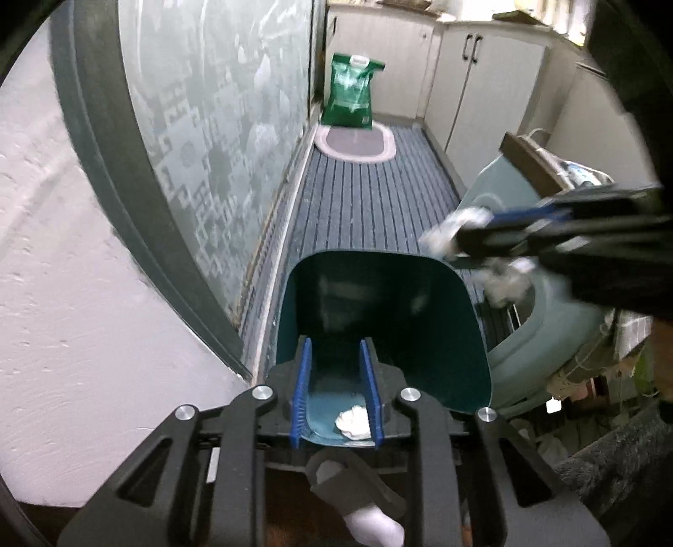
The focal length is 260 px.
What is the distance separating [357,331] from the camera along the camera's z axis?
46.3cm

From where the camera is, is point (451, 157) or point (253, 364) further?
point (451, 157)

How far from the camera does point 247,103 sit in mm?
310

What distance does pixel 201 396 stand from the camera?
19.1 centimetres

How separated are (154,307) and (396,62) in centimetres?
148.6

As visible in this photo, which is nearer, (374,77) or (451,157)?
(451,157)

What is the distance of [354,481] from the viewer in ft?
1.220

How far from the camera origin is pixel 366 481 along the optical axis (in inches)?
14.74

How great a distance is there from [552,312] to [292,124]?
0.758m

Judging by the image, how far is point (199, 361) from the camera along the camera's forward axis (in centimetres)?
19.5

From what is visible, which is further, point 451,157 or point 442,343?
point 451,157

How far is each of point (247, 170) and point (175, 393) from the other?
1.148 ft

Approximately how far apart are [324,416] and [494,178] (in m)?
0.479

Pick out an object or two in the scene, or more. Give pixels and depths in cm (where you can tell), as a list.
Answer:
- striped grey floor mat [370, 198]: 84.2 cm
- pale grey-green stool [560, 328]
- teal dustpan [421, 328]: 39.7 cm
- green bag [351, 91]: 104.9 cm
- frosted glass door [219, 126]

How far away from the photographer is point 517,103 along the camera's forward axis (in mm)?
443

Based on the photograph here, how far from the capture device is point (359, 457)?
404mm

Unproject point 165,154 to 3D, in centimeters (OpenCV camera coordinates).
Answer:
(-14.4, -10.6, 16.7)

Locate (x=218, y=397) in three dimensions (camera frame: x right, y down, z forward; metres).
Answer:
(-0.121, 0.123, 0.229)
